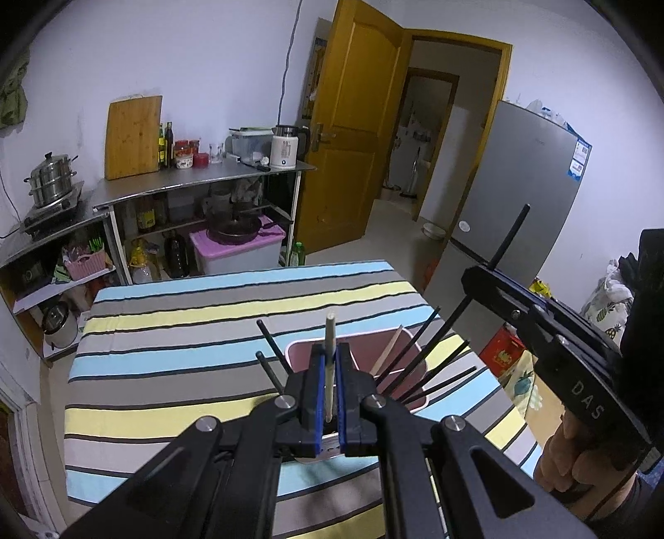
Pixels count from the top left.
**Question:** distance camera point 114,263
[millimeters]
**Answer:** 847

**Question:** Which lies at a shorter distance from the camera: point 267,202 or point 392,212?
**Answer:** point 267,202

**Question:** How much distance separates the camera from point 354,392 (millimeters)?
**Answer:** 85

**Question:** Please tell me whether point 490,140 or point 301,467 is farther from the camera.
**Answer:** point 490,140

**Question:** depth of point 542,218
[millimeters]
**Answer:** 784

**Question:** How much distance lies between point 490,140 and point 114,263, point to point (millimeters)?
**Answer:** 1768

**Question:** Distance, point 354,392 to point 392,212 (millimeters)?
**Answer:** 3283

